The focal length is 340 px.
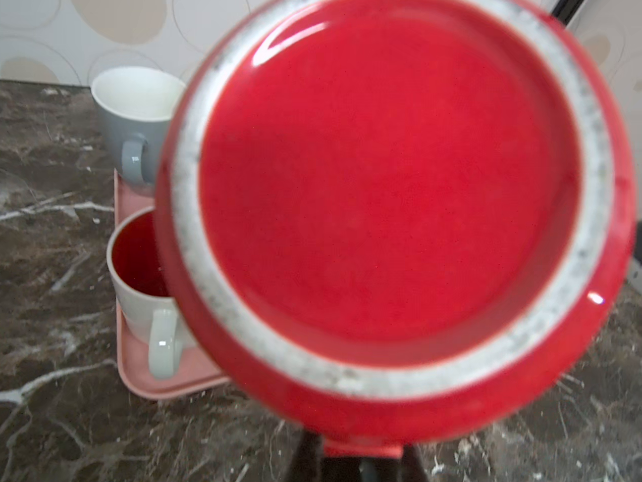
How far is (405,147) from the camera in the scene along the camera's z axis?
0.062 metres

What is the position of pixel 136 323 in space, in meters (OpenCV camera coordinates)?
(-0.135, 0.056, 0.266)

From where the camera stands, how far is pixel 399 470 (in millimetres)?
65

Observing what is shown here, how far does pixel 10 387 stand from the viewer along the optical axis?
26.1cm

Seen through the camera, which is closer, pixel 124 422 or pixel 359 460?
pixel 359 460

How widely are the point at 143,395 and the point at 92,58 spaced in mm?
443

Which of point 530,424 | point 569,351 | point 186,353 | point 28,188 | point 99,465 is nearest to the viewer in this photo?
point 569,351

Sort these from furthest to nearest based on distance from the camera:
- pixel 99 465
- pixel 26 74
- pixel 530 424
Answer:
pixel 26 74
pixel 530 424
pixel 99 465

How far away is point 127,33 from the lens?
0.477 m

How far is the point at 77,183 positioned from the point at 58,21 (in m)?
0.220

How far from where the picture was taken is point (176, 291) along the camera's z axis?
6.9cm

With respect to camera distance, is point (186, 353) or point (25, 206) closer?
point (186, 353)

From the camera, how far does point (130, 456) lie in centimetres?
25.1

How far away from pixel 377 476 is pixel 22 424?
0.942 ft

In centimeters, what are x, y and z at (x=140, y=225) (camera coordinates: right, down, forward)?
(-13.7, -1.2, 27.4)

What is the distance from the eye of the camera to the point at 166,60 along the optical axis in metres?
0.515

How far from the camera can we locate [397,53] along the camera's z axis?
0.209 ft

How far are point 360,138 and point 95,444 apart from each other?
0.948 ft

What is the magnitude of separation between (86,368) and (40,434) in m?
0.044

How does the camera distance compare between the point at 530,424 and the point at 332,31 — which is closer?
the point at 332,31

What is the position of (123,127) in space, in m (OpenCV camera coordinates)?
(-0.168, -0.092, 0.307)

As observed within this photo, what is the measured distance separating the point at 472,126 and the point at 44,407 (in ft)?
1.058

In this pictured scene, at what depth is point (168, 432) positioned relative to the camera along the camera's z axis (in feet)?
0.868
